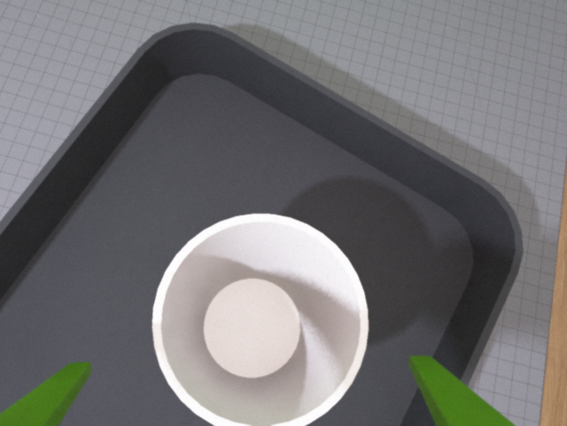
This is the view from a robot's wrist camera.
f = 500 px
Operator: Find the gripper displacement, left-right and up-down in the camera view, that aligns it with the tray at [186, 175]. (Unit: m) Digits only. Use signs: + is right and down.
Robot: (-0.045, -0.035)
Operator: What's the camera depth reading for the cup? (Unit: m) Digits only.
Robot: 0.274
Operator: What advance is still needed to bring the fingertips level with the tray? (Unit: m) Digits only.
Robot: 0.151
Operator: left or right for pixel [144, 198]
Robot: left
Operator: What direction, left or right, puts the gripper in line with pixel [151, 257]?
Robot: left
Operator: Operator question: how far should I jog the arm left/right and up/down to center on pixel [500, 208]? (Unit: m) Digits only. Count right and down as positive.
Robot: (+0.125, -0.024)
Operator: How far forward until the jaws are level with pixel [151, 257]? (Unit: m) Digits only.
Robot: 0.126
